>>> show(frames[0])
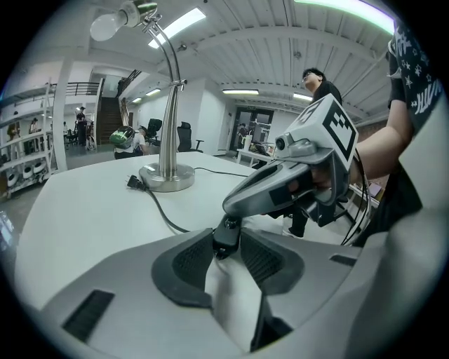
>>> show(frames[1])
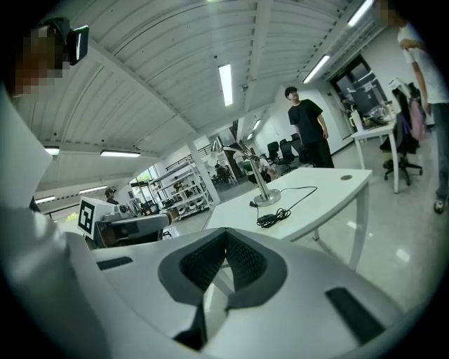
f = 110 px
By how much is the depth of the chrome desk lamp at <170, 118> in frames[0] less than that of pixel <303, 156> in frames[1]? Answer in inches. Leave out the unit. 82.2
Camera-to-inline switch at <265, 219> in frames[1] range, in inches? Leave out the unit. 13.5
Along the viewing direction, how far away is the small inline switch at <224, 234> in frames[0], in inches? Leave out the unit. 4.0
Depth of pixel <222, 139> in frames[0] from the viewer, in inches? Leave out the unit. 170.9
